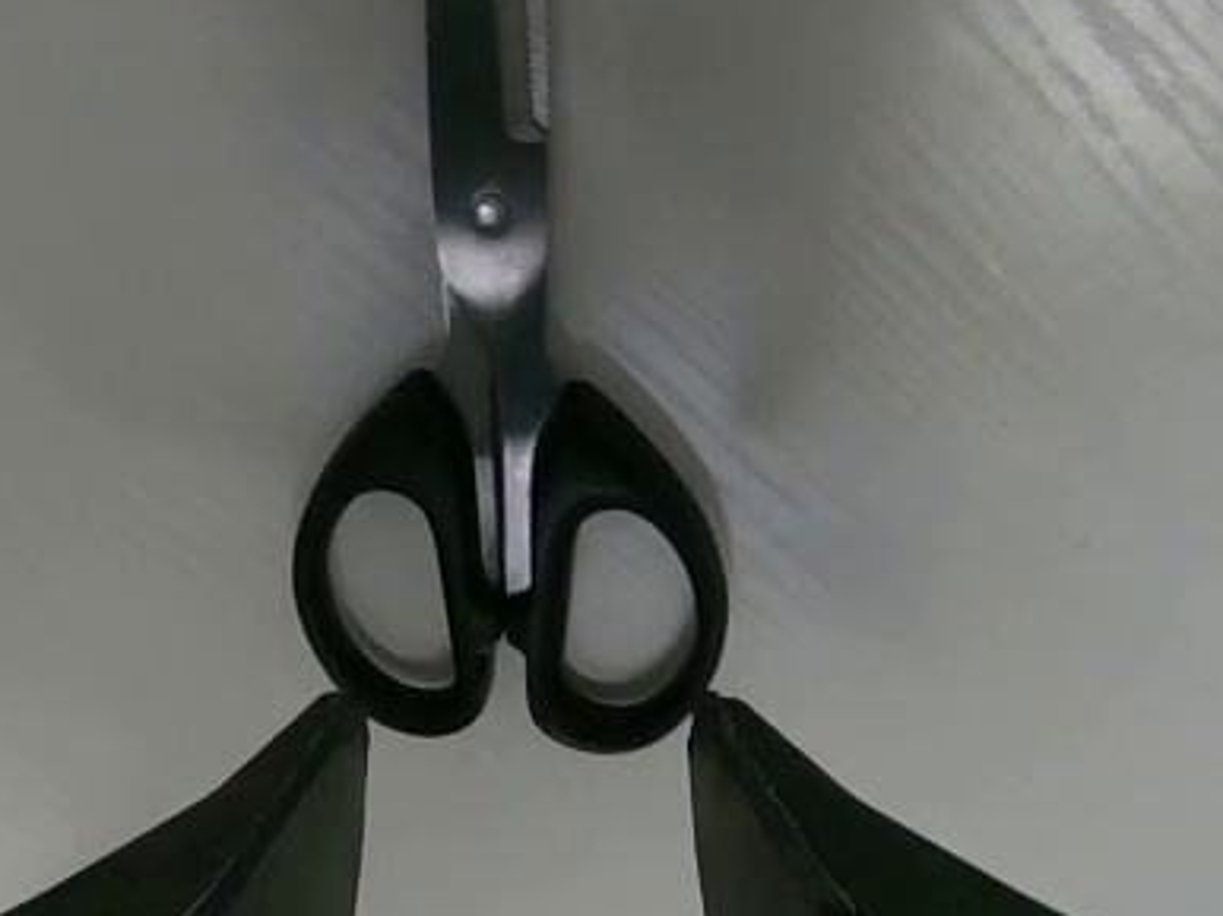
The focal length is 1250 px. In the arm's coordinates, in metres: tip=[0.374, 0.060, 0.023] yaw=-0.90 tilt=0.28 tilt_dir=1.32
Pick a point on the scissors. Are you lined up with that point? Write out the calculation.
Scissors: pixel (508, 451)
Spot straight below the gripper: (563, 570)
Offset right in the image ≈ -0.008 m
Offset up in the image ≈ 0.018 m
Image right, in the arm's axes = (cos(yaw), sin(yaw)) = (cos(-0.90), sin(-0.90)) = (0.622, -0.783)
Image up, in the arm's axes = (-sin(yaw), cos(yaw)) = (0.783, 0.622)
Move = offset right × image right + offset up × image up = -0.008 × (0.622, -0.783) + 0.018 × (0.783, 0.622) = (0.009, 0.017) m
Target = tip + move = (0.374, 0.060) + (0.009, 0.017) = (0.383, 0.077) m
Length of the move = √(0.009² + 0.017²) = 0.019 m
Lined up (within 0.02 m)? 0.019 < 0.02, so yes
